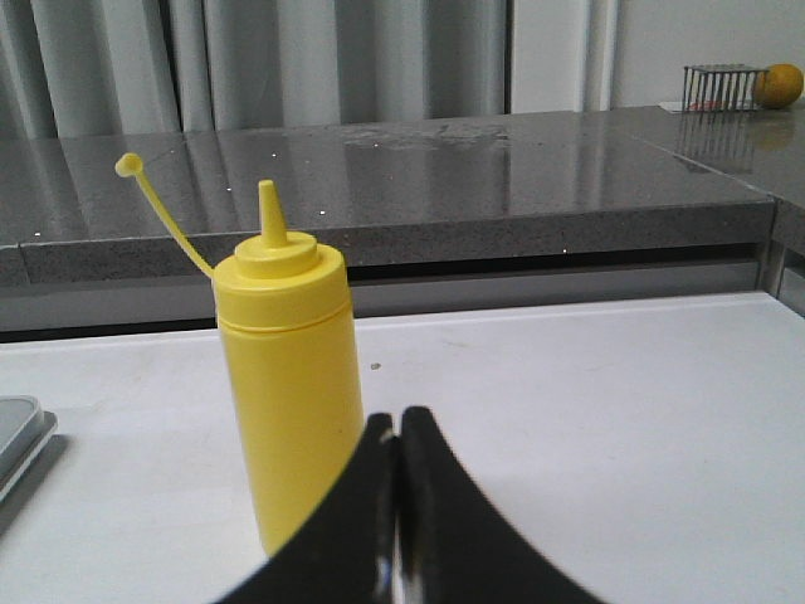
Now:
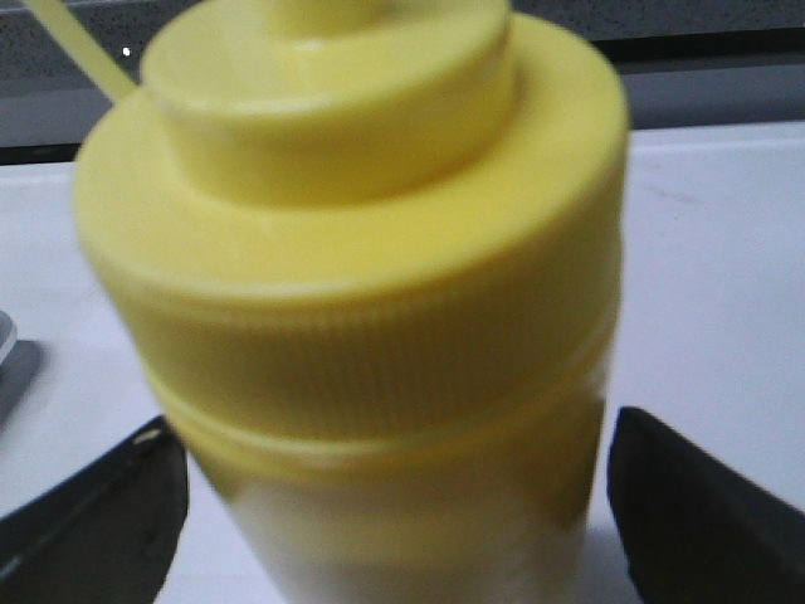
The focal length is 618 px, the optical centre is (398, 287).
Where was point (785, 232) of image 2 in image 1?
[510, 359]
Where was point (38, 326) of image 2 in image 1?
[61, 427]
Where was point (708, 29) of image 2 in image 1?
[466, 257]
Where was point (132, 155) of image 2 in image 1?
[225, 273]
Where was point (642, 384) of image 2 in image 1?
hidden
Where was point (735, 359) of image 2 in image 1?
[474, 415]
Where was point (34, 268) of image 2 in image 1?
[53, 398]
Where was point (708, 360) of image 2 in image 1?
[461, 416]
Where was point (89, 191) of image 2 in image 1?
[215, 281]
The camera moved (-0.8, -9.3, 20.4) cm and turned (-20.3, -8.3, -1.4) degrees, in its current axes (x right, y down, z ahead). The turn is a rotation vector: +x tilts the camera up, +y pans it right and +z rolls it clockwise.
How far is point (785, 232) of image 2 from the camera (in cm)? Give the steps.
Match in image 1: (510, 359)
Lens distortion: small
Corrected for the turn = (510, 359) rotated by (20.3, 8.3, 1.4) degrees = (611, 139)
Parallax in x = 611 - 785 = -174 px
Pixels from centre = 611 - 398 = 213 px
Depth = (focal length × move right - pixels from centre × move ahead) / parallax = (618 × (-0.8) - 213 × 20.4) / (-174) = (-494.4 - 4345.2) / (-174) = -4839.6 / (-174) = 27.8 cm
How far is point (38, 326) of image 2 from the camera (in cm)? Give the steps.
Match in image 1: (61, 427)
Lens distortion: small
Corrected for the turn = (61, 427) rotated by (20.3, 8.3, 1.4) degrees = (173, 196)
Parallax in x = 173 - 38 = 135 px
Pixels from centre = 173 - 398 = -225 px
Depth = (focal length × move right - pixels from centre × move ahead) / parallax = (618 × (-0.8) - (-225) × 20.4) / 135 = (-494.4 - (-4590)) / 135 = 4095.6 / 135 = 30.3 cm
